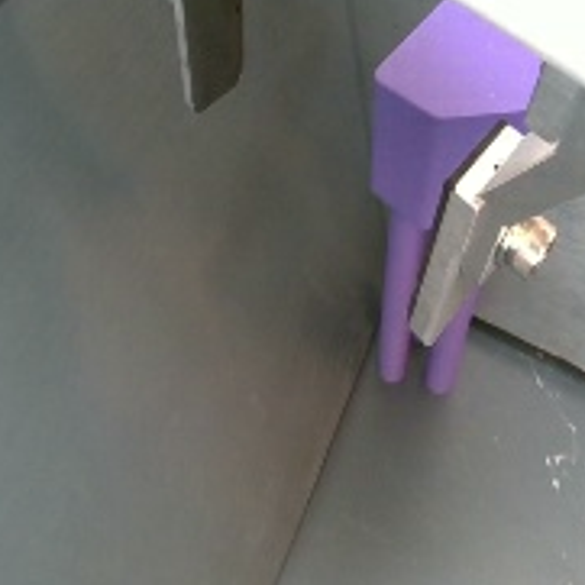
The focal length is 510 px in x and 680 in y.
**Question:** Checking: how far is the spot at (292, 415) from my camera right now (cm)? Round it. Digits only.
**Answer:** 25

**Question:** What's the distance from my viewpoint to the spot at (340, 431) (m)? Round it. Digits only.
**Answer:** 0.27

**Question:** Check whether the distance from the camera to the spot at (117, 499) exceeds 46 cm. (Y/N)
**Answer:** N

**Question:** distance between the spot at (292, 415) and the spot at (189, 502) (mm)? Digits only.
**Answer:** 61

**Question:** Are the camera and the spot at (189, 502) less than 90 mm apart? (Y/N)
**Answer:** N

